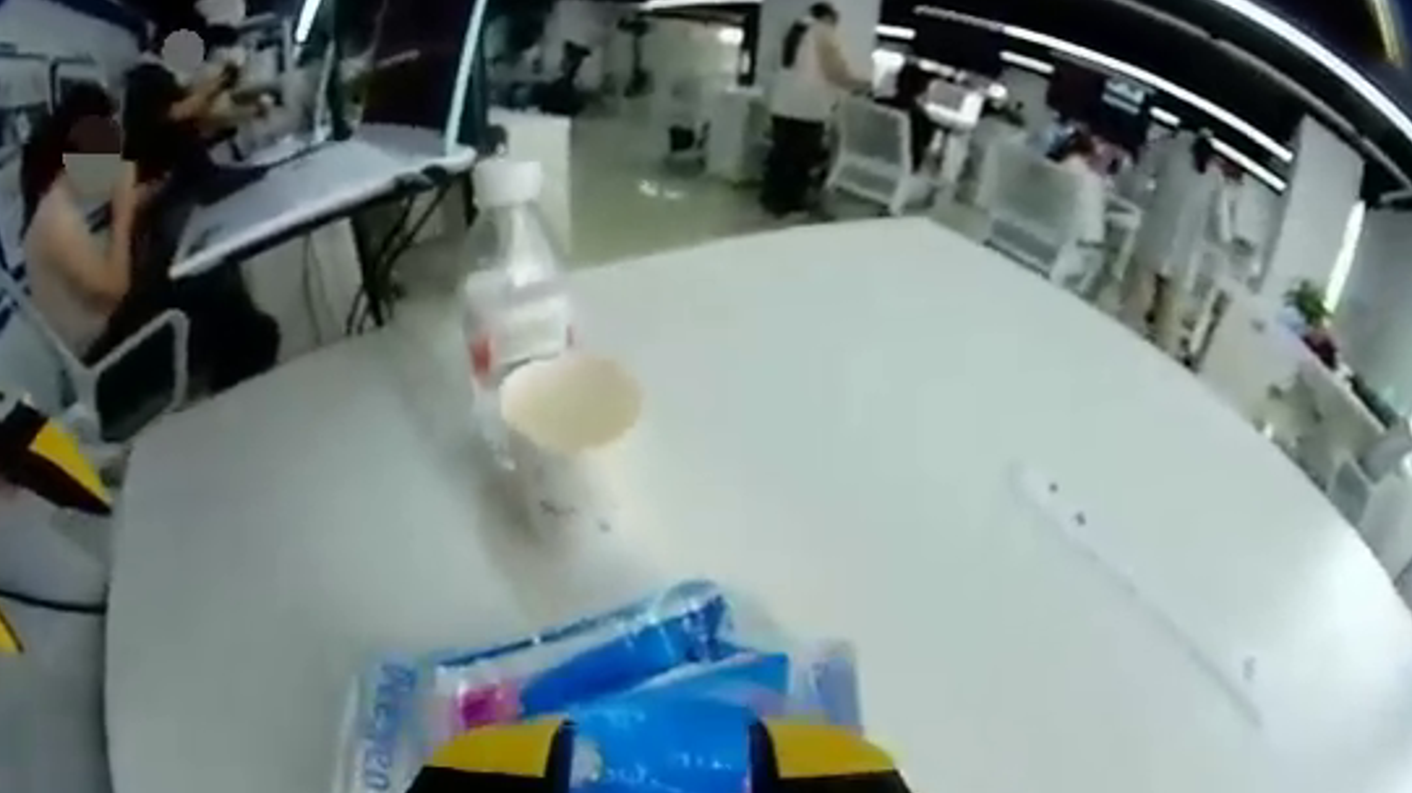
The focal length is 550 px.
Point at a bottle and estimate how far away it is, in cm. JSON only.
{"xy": [512, 290], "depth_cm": 24.6}
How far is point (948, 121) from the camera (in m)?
2.46
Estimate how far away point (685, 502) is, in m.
0.31
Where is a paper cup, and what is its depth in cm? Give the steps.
Pixel: (572, 405)
Opposite edges: (571, 353), (571, 536)
Size in pixels = 536 − 353 = 183 px
True size ≈ 9.1 cm
Distance from the camera = focal length × true size ÷ size in pixels = 550 × 9.1 ÷ 183 = 27.3 cm
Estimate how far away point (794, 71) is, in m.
2.44
